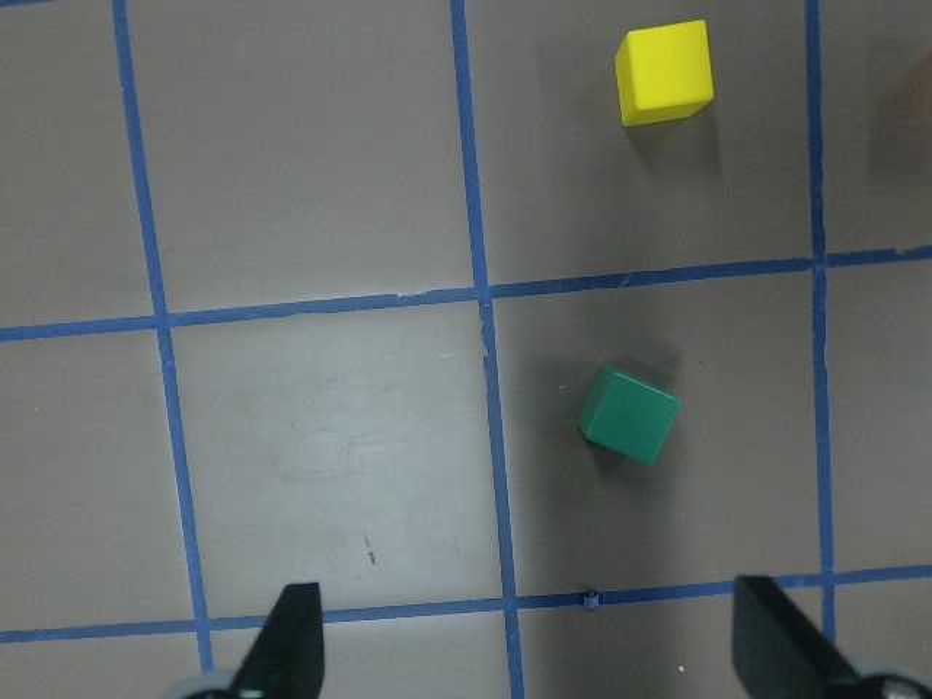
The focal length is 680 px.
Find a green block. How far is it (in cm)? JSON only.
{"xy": [626, 415], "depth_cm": 44.7}
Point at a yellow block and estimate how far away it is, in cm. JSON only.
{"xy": [661, 61], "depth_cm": 42.4}
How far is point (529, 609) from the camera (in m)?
0.518
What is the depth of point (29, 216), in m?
0.493
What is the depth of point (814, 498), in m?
0.503
